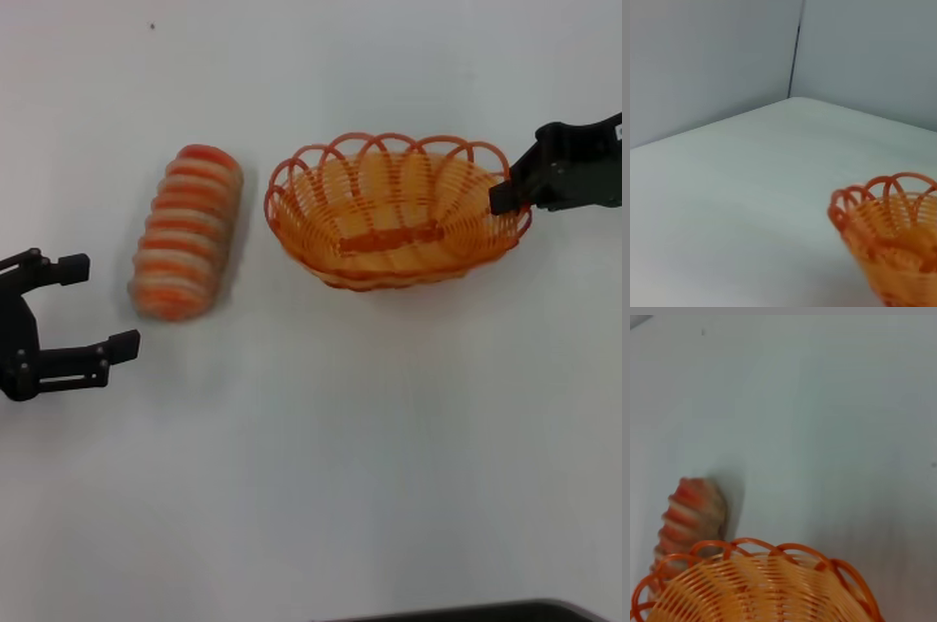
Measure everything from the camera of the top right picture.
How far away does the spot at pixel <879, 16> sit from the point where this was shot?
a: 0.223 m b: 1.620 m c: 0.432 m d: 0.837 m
d
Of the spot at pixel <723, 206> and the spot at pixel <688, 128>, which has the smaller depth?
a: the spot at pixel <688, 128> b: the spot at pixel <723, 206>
b
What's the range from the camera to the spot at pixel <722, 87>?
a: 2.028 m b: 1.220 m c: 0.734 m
c
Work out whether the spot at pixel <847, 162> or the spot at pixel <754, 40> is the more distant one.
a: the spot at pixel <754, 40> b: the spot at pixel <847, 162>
a
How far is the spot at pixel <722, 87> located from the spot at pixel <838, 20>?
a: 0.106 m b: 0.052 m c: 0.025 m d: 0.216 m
d
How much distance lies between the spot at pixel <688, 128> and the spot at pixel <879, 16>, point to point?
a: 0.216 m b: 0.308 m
b
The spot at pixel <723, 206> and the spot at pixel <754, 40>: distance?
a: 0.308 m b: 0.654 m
a
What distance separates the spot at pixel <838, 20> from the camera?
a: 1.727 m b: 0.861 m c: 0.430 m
b
